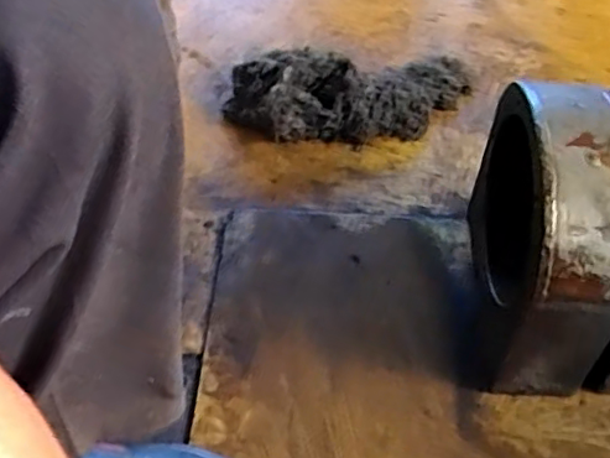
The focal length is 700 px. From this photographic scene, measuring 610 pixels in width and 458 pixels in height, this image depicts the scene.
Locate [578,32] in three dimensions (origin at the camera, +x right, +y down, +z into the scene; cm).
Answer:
(41.0, -29.4, 101.4)

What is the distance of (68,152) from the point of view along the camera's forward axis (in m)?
0.258

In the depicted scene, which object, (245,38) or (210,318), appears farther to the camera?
(245,38)

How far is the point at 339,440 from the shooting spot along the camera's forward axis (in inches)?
24.90

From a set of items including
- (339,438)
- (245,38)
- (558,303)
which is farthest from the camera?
(245,38)

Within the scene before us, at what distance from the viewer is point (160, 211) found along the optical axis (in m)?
0.344

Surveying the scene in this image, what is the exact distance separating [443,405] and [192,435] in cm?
22.6

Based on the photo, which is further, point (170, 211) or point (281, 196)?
point (281, 196)

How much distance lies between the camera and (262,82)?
2.832 feet

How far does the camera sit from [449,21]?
1.026 meters

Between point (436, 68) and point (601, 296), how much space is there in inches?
18.90

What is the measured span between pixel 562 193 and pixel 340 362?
275 mm

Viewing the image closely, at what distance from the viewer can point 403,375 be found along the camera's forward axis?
67.0 centimetres

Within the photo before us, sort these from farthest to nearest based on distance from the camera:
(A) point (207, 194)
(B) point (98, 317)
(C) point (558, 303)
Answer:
(A) point (207, 194) > (C) point (558, 303) > (B) point (98, 317)

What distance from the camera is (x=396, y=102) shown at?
867 mm

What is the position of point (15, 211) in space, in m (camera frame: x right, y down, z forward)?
(-0.103, -0.007, 0.261)

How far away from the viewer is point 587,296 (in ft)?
1.726

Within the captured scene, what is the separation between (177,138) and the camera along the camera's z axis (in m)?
0.318

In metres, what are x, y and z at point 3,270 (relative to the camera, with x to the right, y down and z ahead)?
(-0.114, 0.015, 0.280)

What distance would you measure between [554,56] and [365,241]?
0.438m

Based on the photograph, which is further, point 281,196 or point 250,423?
point 281,196

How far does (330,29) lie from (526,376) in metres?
0.590

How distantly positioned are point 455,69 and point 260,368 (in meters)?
0.488
